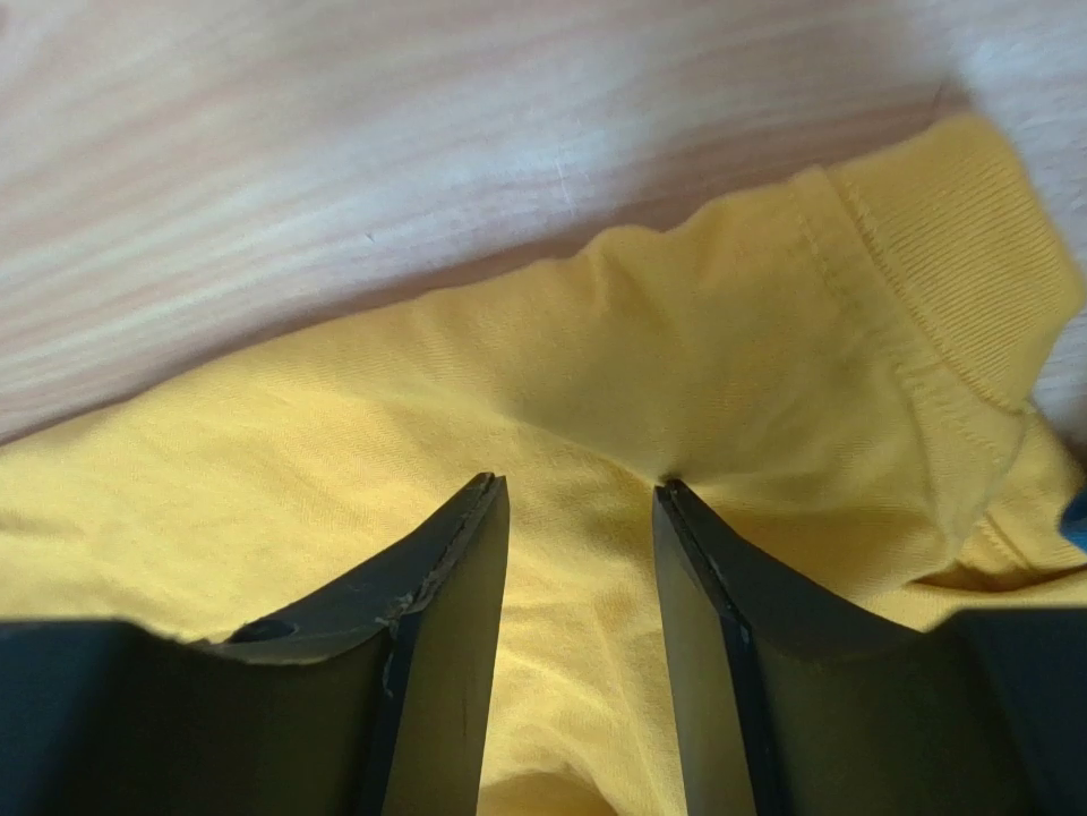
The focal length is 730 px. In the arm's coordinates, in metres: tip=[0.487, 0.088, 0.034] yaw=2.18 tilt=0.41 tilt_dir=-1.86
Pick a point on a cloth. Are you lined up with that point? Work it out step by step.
Cloth: pixel (782, 353)
Where the gripper would land: (588, 462)
Offset right in the picture ≈ 0.036 m
Offset up in the picture ≈ 0.034 m
Picture right, in the arm's axes = (cos(yaw), sin(yaw)) = (cos(2.18), sin(2.18)) = (-0.572, 0.820)
Picture up, in the arm's axes = (-sin(yaw), cos(yaw)) = (-0.820, -0.572)
Move = offset right × picture right + offset up × picture up = 0.036 × (-0.572, 0.820) + 0.034 × (-0.820, -0.572) = (-0.048, 0.010) m
Goal = tip + move = (0.487, 0.088) + (-0.048, 0.010) = (0.439, 0.098) m
Distance to move = √((-0.048)² + 0.010²) = 0.049 m
Lined up (within 0.02 m)? 0.049 ≥ 0.02, so no
